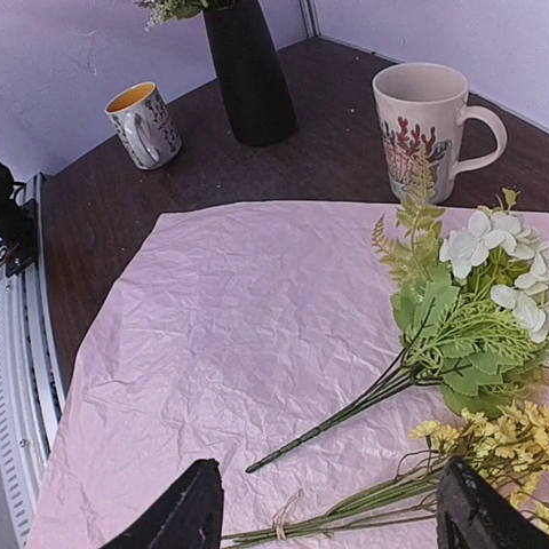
Operator: From the camera's view, does the mug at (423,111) add to the count of things on the gripper's right side?
Robot: yes
Operator: Cropping away the half of the image with the mug, which half would be kept, right or left?
Robot: left
